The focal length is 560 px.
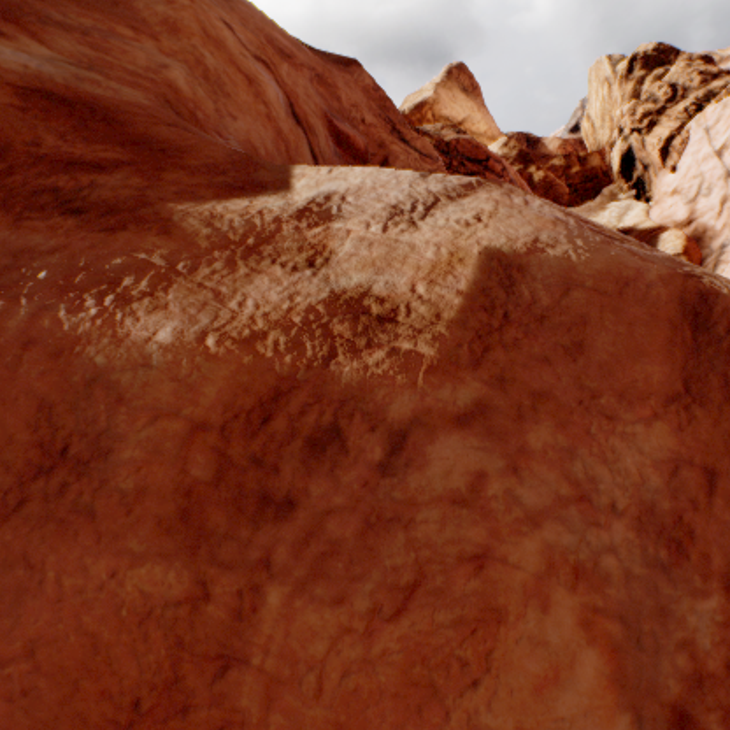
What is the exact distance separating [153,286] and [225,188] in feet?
2.94

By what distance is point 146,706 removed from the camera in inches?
78.7

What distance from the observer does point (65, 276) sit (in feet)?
8.04

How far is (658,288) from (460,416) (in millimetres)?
1210

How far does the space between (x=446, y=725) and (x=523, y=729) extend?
241 millimetres

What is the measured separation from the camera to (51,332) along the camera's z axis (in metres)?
2.30

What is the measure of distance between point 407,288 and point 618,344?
0.95 m

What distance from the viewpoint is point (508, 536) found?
1.94 meters

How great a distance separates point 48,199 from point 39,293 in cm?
61

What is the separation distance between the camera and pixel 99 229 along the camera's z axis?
8.61 ft

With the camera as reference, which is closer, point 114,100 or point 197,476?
point 197,476

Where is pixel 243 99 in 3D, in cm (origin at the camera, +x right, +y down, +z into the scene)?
(-121, -268, 556)

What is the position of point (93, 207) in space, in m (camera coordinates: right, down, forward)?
(-1.26, -0.74, 2.70)

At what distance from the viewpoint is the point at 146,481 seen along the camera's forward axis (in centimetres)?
206

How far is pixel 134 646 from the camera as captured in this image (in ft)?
6.52

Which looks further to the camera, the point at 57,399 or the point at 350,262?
the point at 350,262

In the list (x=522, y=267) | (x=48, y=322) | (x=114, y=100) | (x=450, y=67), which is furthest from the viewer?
(x=450, y=67)

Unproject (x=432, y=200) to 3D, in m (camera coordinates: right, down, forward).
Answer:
(0.37, -0.88, 2.92)

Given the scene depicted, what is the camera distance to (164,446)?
6.89 feet

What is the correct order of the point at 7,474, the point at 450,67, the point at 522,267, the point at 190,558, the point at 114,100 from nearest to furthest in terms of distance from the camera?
1. the point at 190,558
2. the point at 7,474
3. the point at 522,267
4. the point at 114,100
5. the point at 450,67

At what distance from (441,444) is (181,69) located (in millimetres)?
4416

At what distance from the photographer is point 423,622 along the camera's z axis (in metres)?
1.86

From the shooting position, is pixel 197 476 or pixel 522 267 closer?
pixel 197 476
